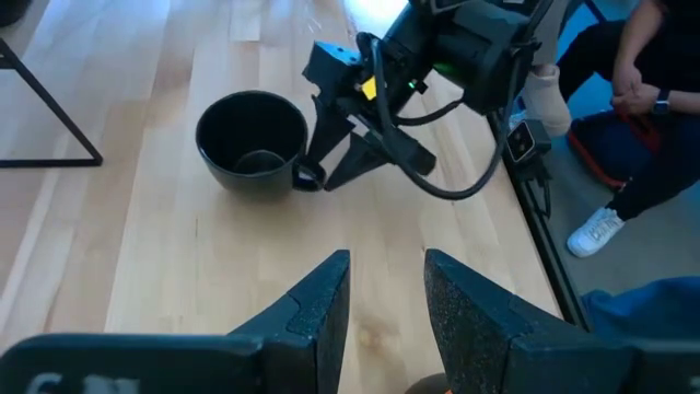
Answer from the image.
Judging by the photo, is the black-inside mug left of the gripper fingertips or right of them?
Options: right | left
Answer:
left
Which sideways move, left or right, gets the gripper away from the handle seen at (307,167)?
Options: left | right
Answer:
right
